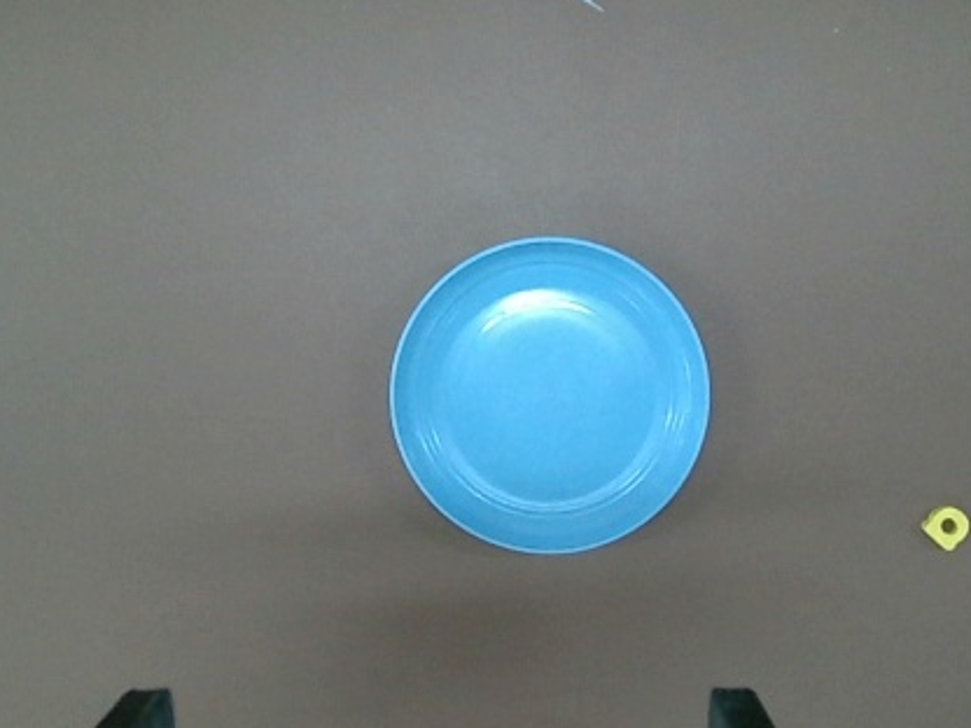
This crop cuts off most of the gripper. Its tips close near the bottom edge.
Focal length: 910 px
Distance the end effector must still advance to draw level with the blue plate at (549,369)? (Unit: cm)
Counting only the direction the gripper points, the blue plate at (549,369) is ahead of the jaw tips by 41.7 cm.
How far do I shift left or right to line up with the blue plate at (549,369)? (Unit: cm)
The sideways correction needed to align the end effector with the blue plate at (549,369) is 4.0 cm right.
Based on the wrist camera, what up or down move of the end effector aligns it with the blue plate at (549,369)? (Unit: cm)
From the hand camera's perspective, the blue plate at (549,369) is offset from the gripper centerline by 2.4 cm up.
